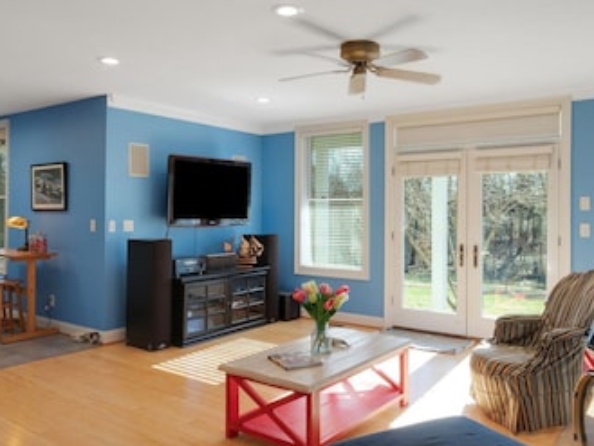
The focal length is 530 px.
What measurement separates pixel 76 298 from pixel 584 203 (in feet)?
16.7

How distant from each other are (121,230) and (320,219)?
244 cm

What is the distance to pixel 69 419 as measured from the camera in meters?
3.48

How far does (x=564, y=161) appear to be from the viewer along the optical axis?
4887mm

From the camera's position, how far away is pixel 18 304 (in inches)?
227

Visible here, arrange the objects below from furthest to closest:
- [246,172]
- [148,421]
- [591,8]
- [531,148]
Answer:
1. [246,172]
2. [531,148]
3. [148,421]
4. [591,8]

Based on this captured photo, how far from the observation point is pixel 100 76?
4.54m

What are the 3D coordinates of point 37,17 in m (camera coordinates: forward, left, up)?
(3.06, 1.51, 1.20)

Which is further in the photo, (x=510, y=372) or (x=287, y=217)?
(x=287, y=217)

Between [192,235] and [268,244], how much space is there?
36.8 inches

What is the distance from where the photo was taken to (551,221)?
5002 millimetres

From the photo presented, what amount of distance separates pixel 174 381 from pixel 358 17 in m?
3.03

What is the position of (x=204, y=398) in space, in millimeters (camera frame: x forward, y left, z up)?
(3898, 659, -1253)

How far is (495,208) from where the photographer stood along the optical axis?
5.34 meters

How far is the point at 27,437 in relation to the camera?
3.21 meters

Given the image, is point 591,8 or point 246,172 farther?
point 246,172

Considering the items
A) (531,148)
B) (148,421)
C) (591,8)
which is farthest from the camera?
(531,148)

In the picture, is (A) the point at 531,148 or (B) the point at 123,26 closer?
(B) the point at 123,26

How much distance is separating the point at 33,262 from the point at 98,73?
2.31m

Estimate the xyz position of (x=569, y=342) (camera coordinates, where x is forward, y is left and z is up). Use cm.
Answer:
(333, -171, -74)

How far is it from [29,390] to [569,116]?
200 inches

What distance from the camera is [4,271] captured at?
21.2 ft

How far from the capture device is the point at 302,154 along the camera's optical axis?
6757mm
